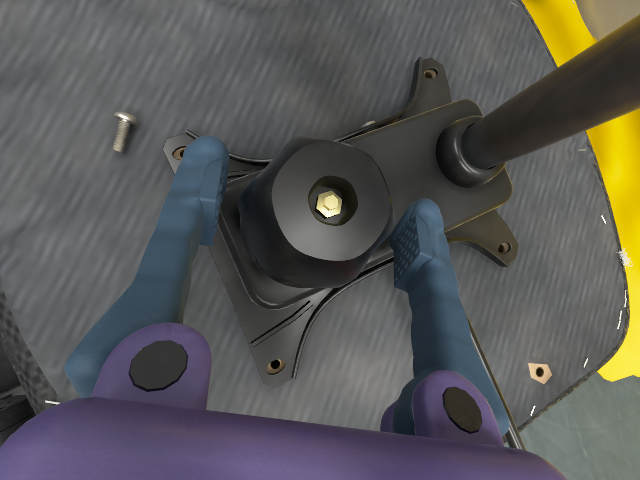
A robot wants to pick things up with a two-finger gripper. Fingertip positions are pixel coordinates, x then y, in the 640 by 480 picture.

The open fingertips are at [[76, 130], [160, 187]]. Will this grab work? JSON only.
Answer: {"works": false, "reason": "slips"}

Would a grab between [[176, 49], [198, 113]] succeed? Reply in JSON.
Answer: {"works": false, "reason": "misses"}

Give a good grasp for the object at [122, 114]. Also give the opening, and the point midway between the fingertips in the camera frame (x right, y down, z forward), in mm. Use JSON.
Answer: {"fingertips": [[117, 100], [142, 167]], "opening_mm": 45, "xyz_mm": [-120, -67, 179]}

